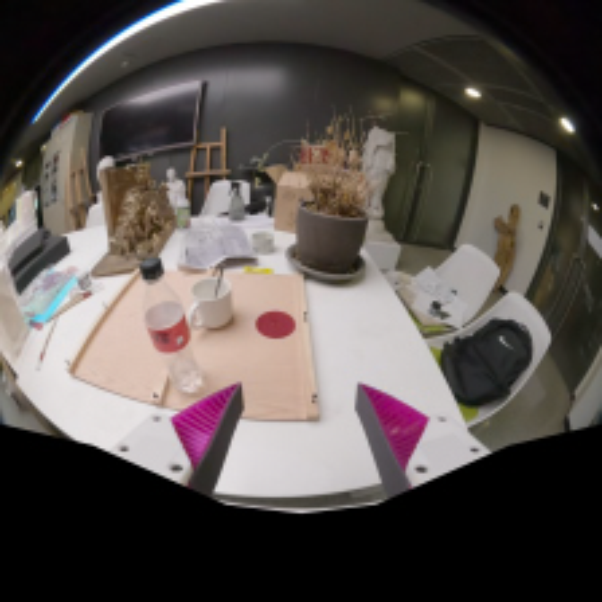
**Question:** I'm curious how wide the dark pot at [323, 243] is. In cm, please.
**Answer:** Just about 19.3 centimeters.

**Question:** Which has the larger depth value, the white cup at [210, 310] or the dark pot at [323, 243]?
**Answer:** That would be the dark pot.

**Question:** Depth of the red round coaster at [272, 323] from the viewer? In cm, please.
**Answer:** 53.1 centimeters, roughly.

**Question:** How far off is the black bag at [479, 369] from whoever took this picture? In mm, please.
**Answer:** Looks like 689 millimeters.

